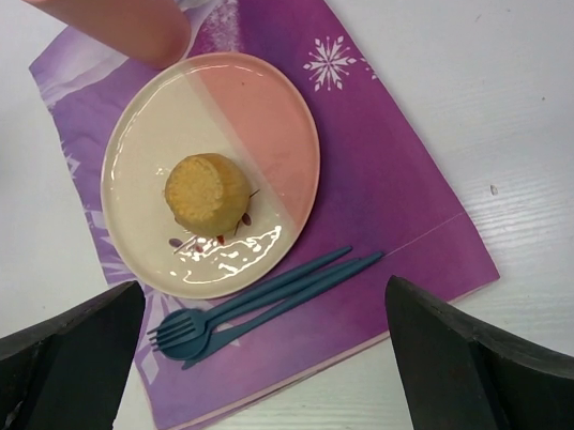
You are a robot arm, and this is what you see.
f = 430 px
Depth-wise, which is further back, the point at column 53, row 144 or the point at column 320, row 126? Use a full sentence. Between the point at column 53, row 144 and the point at column 320, row 126, the object deeper in the scene is the point at column 53, row 144.
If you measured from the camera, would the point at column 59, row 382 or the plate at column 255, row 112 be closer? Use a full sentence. Between the point at column 59, row 382 and the plate at column 255, row 112, the lens is nearest to the point at column 59, row 382.
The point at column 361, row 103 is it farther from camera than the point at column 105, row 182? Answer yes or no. no
